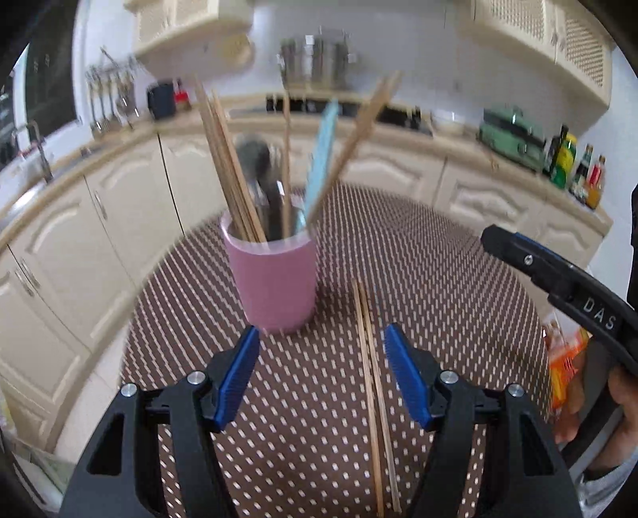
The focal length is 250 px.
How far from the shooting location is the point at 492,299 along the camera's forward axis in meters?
0.292

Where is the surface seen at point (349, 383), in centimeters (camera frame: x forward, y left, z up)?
(21.1, -2.7, -11.0)

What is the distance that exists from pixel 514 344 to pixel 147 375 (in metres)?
0.438

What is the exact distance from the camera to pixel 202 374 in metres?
0.074

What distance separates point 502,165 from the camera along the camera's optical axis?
1.902ft

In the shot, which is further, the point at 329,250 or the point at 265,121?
the point at 265,121

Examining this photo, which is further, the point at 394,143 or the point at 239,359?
the point at 394,143

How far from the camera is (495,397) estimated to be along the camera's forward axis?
0.063 m

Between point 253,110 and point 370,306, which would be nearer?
point 370,306

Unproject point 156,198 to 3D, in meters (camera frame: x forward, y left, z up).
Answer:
(1.010, 0.833, 0.345)

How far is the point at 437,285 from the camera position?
307 millimetres

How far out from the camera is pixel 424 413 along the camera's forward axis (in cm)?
6.2

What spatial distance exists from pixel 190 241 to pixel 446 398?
38.7 cm

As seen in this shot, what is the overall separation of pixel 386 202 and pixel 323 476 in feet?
1.491

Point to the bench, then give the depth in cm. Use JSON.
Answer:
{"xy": [438, 259], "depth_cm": 34.8}

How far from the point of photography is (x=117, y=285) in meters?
0.876

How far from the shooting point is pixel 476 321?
0.871ft

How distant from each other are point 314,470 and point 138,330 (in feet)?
0.803
